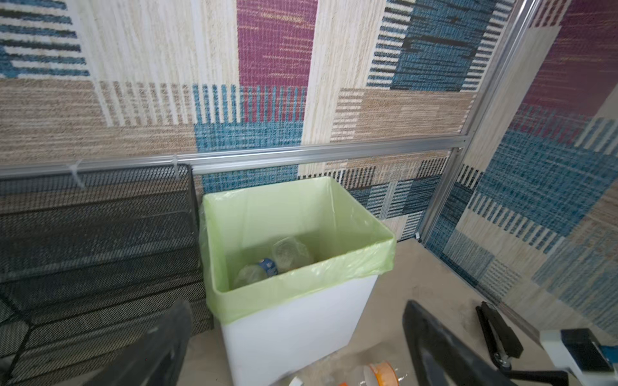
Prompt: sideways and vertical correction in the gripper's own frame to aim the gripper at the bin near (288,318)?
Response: Move the gripper 10mm left and 228mm down.

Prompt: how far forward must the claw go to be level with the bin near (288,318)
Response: 149mm.

